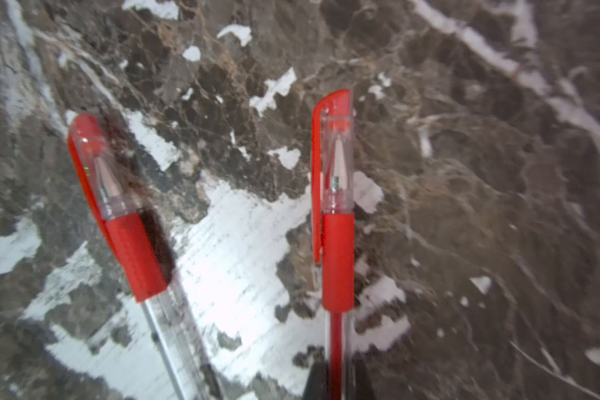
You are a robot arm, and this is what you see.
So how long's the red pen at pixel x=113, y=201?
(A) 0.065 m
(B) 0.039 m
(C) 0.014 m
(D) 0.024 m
(A)
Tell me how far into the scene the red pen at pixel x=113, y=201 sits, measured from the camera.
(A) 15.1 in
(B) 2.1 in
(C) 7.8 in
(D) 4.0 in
(D)
